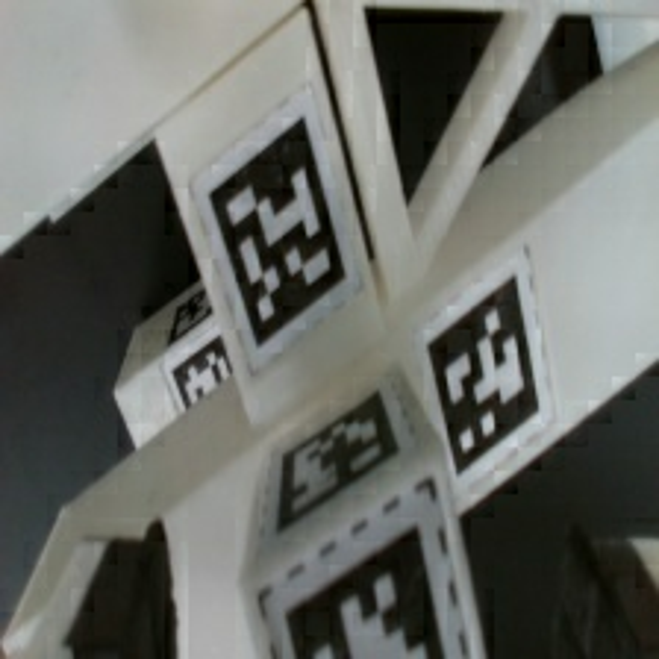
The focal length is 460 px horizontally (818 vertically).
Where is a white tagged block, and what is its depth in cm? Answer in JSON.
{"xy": [360, 554], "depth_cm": 6.6}
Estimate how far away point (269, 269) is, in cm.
9.4
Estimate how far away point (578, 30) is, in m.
0.189
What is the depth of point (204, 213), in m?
0.090
